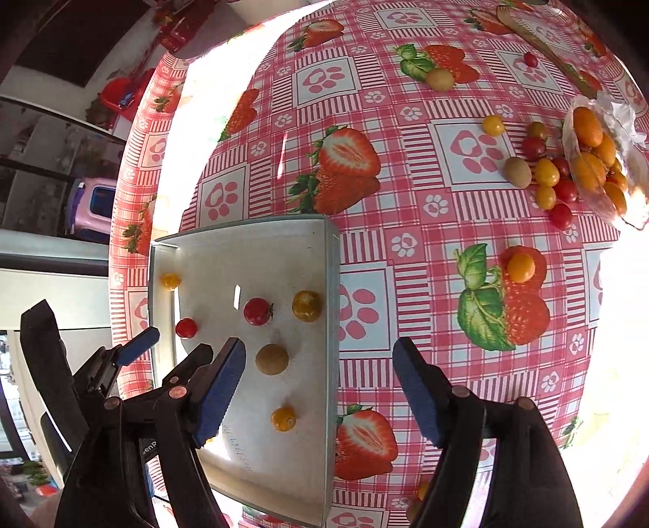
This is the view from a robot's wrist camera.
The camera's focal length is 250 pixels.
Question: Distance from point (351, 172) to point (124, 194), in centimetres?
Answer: Straight line: 30.1cm.

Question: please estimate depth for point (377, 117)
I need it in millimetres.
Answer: Its depth is about 189mm.

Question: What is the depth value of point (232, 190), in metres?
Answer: Looks like 0.240m.

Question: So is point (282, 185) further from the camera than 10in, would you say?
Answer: nope

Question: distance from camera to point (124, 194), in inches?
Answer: 9.9in or so.

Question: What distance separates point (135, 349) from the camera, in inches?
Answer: Looks like 7.3in.

